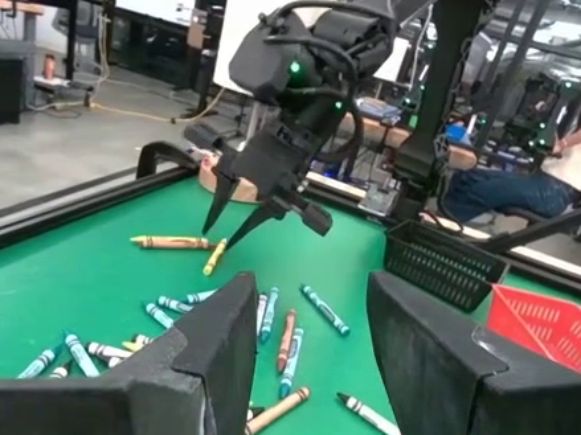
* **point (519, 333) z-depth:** 45.4 cm
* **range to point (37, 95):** 284.4 cm
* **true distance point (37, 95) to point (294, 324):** 311.7 cm
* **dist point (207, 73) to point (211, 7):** 50.3 cm
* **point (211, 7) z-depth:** 334.8 cm
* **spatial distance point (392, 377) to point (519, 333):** 43.4 cm
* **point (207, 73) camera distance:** 345.8 cm
